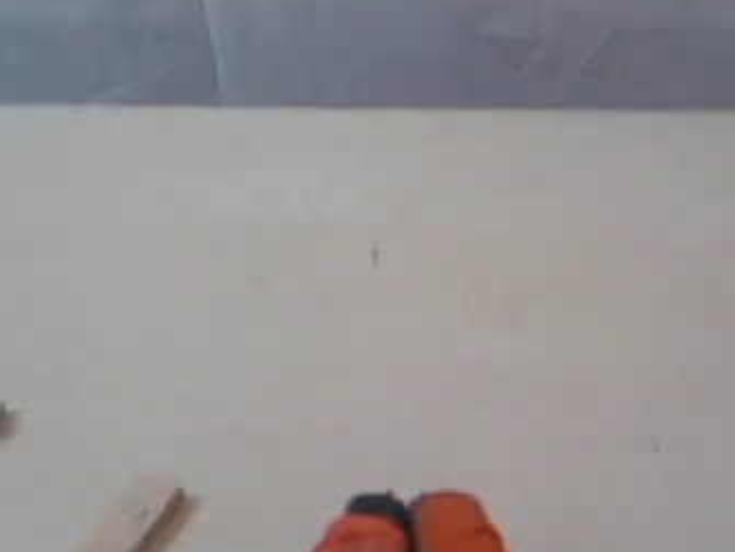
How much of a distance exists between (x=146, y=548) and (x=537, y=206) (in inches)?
11.28

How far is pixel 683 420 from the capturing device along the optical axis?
422 mm

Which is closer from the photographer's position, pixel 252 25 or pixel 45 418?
pixel 45 418

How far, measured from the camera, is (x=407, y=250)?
1.787ft

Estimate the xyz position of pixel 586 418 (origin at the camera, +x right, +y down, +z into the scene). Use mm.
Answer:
(87, 56, 427)

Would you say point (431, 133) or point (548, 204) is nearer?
point (548, 204)

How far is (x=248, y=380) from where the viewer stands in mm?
463

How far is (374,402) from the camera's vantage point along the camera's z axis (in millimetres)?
444

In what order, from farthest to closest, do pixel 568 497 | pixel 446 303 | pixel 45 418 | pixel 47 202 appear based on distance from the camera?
pixel 47 202
pixel 446 303
pixel 45 418
pixel 568 497

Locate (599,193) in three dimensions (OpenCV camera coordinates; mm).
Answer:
(125, -45, 584)

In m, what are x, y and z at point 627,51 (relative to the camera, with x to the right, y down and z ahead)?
(0.181, -0.155, 0.749)

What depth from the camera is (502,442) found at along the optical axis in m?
0.418

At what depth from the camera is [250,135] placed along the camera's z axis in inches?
26.49

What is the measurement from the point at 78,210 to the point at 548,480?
322 millimetres

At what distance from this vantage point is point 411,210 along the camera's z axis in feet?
1.902

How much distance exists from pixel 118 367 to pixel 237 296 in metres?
0.070

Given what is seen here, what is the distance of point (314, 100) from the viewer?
0.821m

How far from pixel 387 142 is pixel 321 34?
17.4 cm

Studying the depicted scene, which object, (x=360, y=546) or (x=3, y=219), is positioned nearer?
(x=360, y=546)

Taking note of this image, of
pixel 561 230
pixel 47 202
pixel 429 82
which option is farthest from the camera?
pixel 429 82

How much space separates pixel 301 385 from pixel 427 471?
76mm

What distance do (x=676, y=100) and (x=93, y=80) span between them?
438 millimetres

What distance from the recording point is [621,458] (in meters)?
0.406
